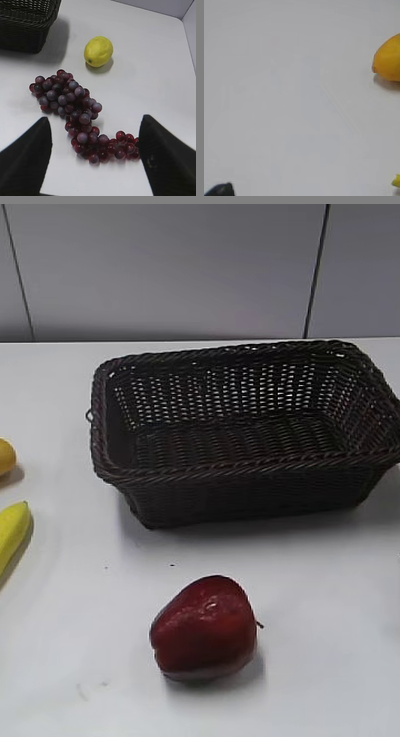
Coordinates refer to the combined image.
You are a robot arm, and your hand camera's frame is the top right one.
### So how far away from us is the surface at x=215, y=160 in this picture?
15.5 inches.

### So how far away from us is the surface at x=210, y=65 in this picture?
19.2 inches.

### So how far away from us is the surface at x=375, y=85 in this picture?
17.2 inches.

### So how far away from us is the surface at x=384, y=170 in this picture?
14.3 inches.

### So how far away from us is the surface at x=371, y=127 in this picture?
15.6 inches.

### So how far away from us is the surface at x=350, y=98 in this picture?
16.9 inches.

